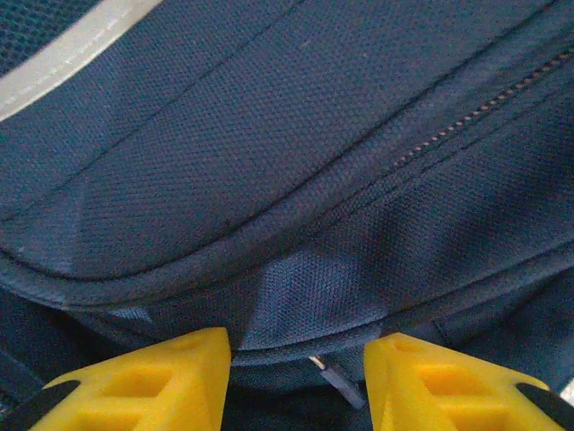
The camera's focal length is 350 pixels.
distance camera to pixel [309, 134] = 0.072 meters
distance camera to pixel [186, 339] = 0.082 meters
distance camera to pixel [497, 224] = 0.080 meters
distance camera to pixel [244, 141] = 0.074 meters
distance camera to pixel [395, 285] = 0.083 meters
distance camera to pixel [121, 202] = 0.080 meters
